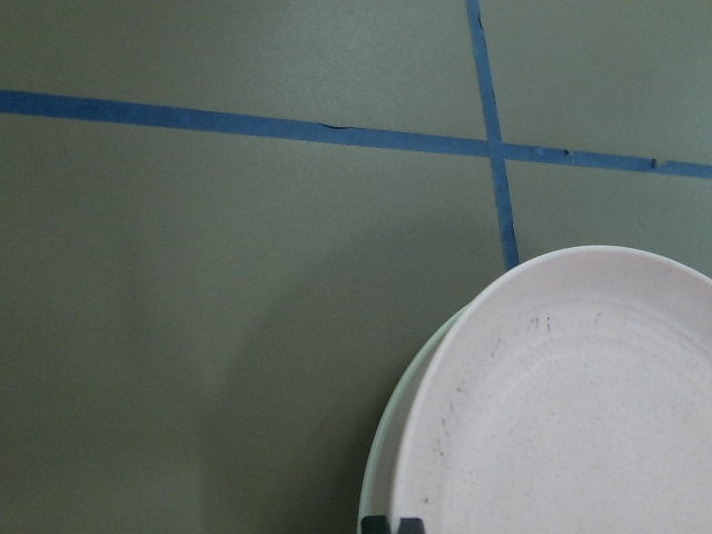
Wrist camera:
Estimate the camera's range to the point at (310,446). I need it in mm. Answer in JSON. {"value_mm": 217}
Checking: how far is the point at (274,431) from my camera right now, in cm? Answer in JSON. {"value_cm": 21.3}
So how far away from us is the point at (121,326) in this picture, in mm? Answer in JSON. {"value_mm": 201}
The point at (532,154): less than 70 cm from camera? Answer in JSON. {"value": true}
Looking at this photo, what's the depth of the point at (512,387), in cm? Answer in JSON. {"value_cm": 22.2}
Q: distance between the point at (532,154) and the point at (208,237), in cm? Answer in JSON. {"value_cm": 18.8}
